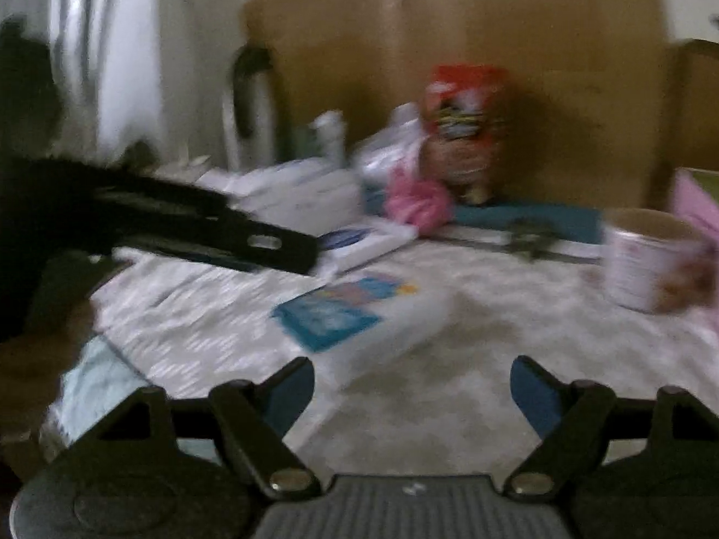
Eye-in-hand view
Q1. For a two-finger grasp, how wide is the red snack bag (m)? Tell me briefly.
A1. I'd estimate 0.100m.

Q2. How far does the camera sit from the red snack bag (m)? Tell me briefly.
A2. Maybe 0.484m.

